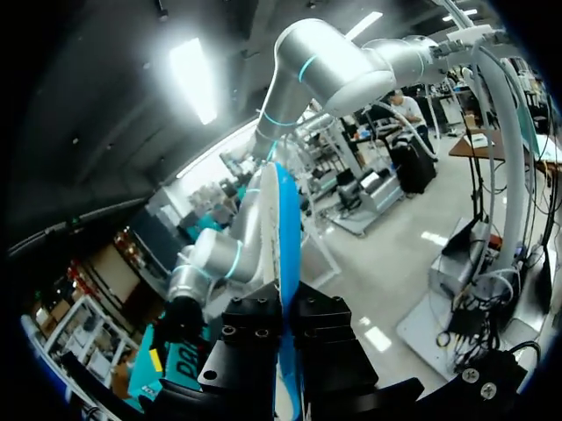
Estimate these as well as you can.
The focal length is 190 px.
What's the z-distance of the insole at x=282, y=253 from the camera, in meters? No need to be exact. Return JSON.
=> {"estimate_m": 0.09}
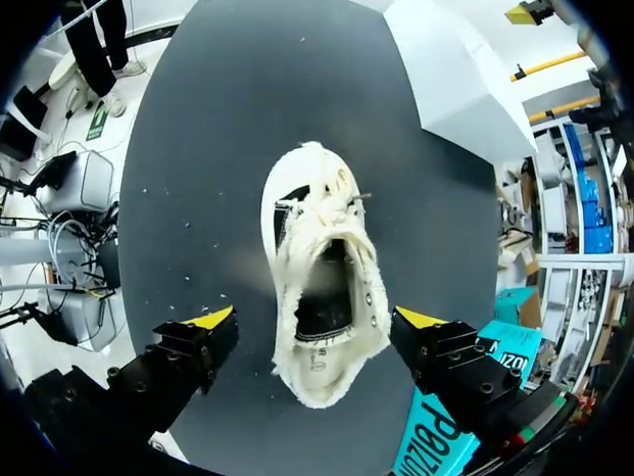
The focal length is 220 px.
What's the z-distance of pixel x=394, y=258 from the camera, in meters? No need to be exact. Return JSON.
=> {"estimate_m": 0.26}
